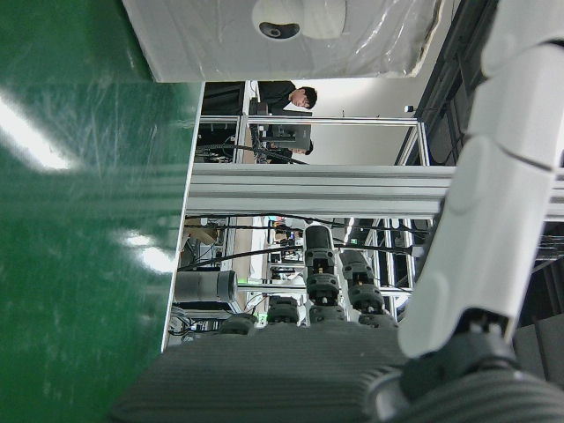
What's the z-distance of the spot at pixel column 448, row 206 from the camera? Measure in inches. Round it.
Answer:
4
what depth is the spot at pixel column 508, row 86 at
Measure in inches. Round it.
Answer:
4
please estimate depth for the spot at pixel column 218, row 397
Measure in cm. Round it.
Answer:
10
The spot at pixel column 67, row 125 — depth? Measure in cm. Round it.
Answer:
16
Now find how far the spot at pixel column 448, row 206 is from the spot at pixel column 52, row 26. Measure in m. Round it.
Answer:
0.15
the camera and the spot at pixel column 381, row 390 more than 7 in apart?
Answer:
no
